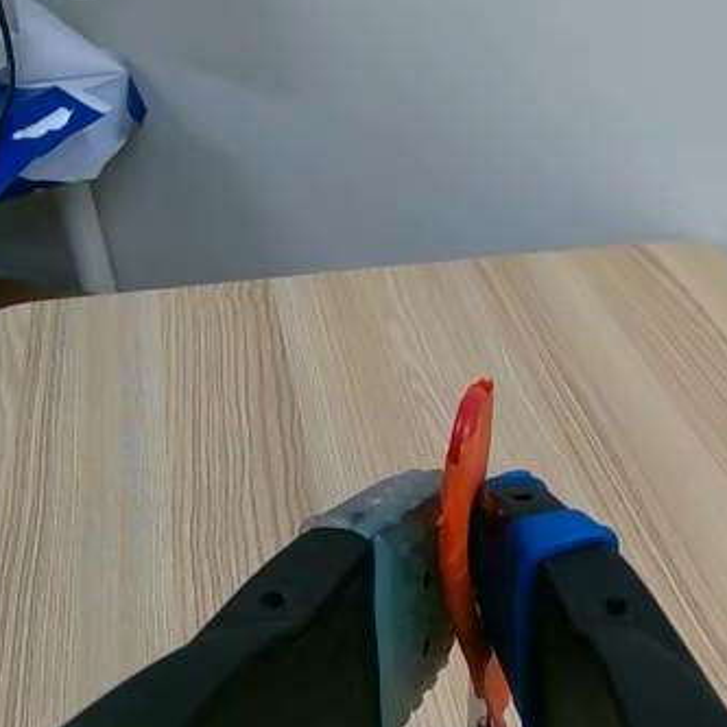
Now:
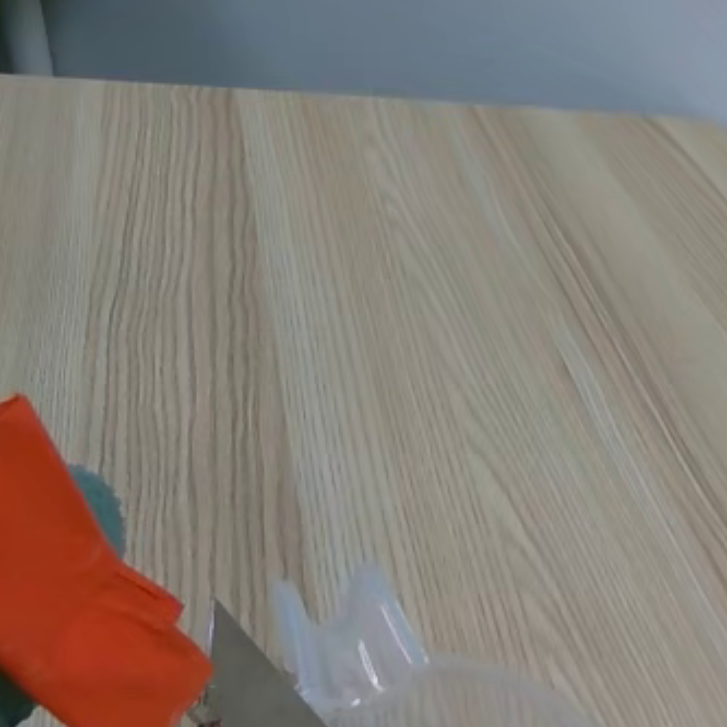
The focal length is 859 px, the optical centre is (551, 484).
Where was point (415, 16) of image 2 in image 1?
[421, 176]
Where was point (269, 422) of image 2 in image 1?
hidden
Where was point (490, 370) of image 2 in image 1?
hidden
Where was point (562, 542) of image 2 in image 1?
hidden
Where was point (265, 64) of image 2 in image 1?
[291, 227]
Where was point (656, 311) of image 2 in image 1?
[656, 455]
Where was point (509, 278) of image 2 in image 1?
[524, 441]
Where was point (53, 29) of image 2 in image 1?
[104, 214]
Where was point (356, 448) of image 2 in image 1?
hidden
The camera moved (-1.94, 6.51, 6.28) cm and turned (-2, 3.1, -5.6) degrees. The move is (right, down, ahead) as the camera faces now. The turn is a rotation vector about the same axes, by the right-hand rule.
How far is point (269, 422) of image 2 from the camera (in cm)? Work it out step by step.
In image 1: hidden, so can't triangulate
Depth by eye ≈ 36.2 cm
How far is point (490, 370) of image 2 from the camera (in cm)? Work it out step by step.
In image 1: hidden, so can't triangulate
Depth by eye ≈ 41.5 cm
